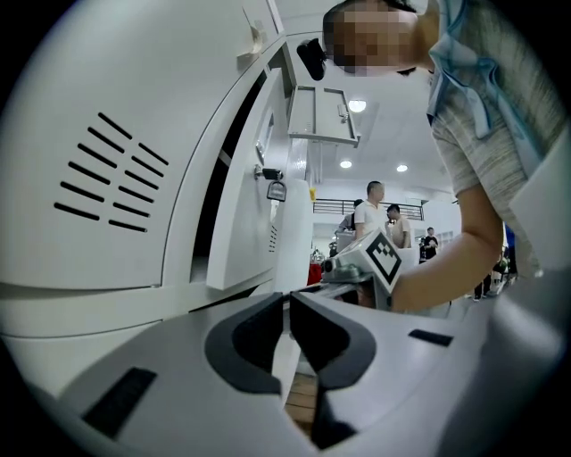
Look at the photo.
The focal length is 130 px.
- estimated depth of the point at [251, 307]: 0.078 m
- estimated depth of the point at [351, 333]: 0.051 m
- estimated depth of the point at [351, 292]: 0.142 m
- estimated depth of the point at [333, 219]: 5.227 m
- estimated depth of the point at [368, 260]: 0.138 m
